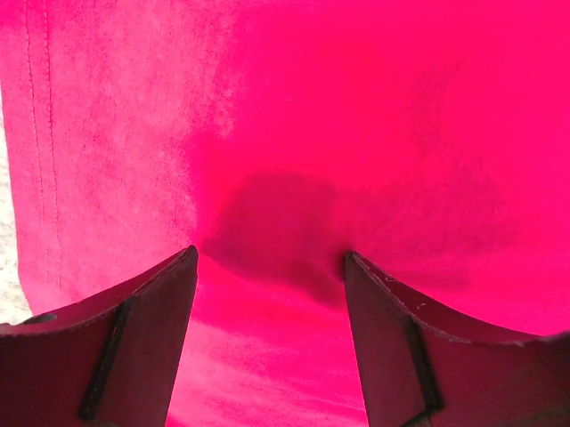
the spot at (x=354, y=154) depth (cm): 12.6
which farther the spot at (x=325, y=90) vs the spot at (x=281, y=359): spot at (x=281, y=359)
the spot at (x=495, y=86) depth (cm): 10.9
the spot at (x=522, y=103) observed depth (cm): 11.1
